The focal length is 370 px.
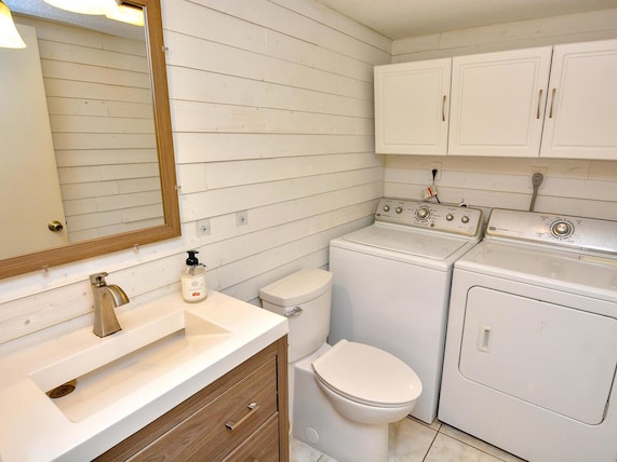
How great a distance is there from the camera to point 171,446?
0.97 metres

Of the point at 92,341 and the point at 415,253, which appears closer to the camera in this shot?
the point at 92,341

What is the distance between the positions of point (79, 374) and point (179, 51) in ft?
3.65

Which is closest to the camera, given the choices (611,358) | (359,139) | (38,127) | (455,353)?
(38,127)

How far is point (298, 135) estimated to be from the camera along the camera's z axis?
6.27 feet

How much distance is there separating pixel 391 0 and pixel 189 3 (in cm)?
104

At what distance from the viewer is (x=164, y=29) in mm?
1285

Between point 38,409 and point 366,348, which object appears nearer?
point 38,409

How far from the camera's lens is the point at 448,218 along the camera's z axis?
230cm

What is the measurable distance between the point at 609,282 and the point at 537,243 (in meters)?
0.48

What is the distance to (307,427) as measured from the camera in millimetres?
1906

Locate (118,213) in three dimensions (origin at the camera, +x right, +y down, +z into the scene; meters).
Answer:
(-0.65, -0.06, 1.27)

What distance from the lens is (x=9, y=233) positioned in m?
1.03

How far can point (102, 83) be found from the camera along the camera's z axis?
3.92ft

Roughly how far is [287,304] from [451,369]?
3.16 ft

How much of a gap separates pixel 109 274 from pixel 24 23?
76 cm

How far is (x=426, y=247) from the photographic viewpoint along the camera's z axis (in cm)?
205

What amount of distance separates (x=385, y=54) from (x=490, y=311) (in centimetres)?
180

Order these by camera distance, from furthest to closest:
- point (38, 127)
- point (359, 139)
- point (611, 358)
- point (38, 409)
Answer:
point (359, 139) → point (611, 358) → point (38, 127) → point (38, 409)

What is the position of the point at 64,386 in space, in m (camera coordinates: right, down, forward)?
(-0.71, 0.46, 1.09)

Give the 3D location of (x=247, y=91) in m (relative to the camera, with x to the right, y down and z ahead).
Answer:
(-0.26, -0.61, 1.60)

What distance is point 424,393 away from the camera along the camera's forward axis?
79.0 inches

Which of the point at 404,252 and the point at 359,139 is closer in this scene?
the point at 404,252
